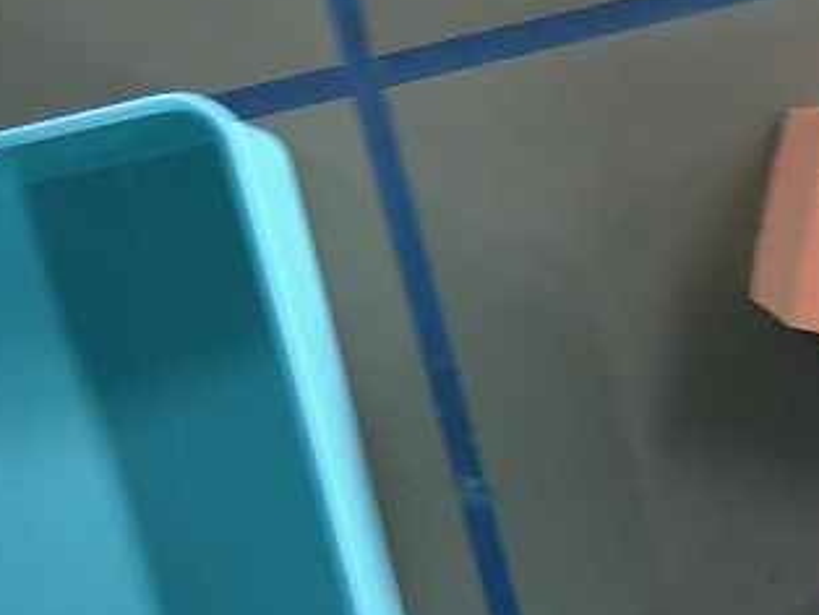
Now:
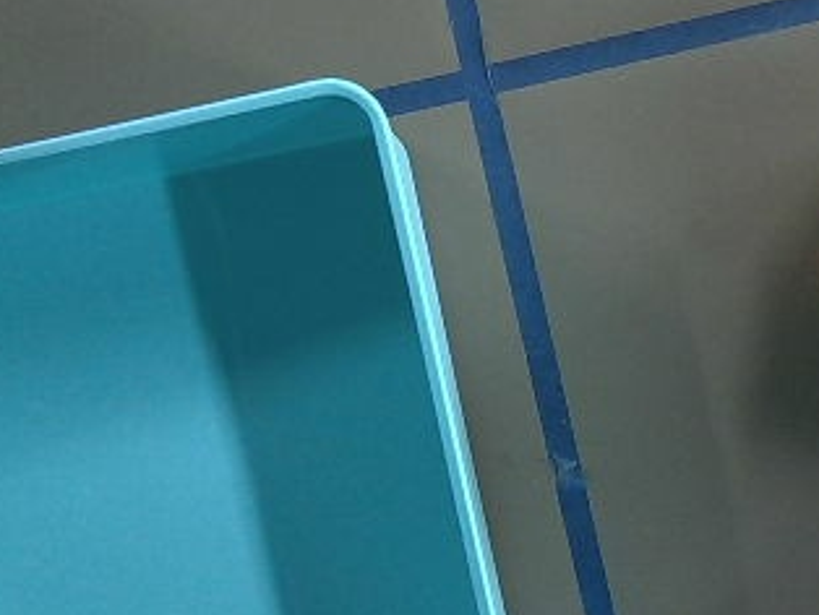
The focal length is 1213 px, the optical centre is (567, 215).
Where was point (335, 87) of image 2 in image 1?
[179, 102]
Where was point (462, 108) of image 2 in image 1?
[346, 105]
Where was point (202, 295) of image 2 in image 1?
[70, 313]
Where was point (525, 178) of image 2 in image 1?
[419, 180]
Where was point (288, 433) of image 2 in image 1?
[168, 459]
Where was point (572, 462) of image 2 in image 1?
[477, 480]
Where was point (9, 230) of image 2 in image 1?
out of view
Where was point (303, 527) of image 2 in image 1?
[189, 557]
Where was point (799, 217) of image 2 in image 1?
[712, 217]
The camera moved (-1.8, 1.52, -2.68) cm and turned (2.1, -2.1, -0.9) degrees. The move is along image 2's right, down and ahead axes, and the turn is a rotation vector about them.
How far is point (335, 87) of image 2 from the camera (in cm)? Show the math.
In image 1: (179, 102)
Lens distortion: small
Without the rotation = (179, 102) rotated by (-2.1, 2.1, 0.9) degrees = (230, 142)
Parallax in x = 230 - 335 = -105 px
Pixels from centre = 230 - 567 = -337 px
Depth = (focal length · move right - pixels from centre · move ahead) / parallax = (1213 · (-1.8) - (-337) · (-2.68)) / (-105) = (-2183.4 - 903.16) / (-105) = -3086.56 / (-105) = 29.4 cm
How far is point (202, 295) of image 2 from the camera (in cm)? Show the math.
In image 1: (70, 313)
Lens distortion: small
Without the rotation = (70, 313) rotated by (-2.1, 2.1, 0.9) degrees = (118, 349)
Parallax in x = 118 - 202 = -84 px
Pixels from centre = 118 - 567 = -449 px
Depth = (focal length · move right - pixels from centre · move ahead) / parallax = (1213 · (-1.8) - (-449) · (-2.68)) / (-84) = (-2183.4 - 1203.32) / (-84) = -3386.72 / (-84) = 40.3 cm
